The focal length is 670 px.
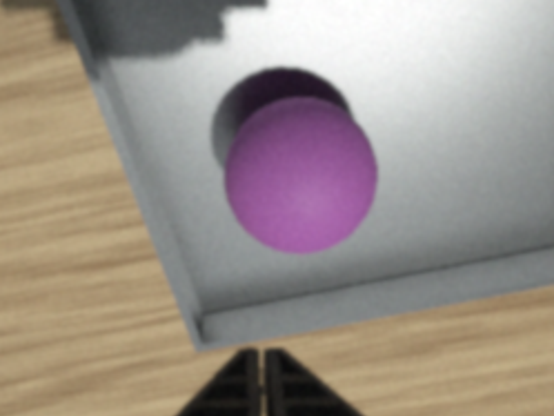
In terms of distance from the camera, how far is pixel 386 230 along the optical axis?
35.4 centimetres

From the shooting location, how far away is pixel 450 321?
0.395m

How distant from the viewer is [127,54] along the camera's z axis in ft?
0.974

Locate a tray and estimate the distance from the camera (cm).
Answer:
(379, 25), 29.8 cm

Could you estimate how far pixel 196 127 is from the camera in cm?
31.7

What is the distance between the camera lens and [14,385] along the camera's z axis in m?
0.403

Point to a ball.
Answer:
(301, 176)

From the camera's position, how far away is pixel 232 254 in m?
0.356

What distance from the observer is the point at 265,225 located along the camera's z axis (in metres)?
0.273

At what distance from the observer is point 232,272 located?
36.2cm
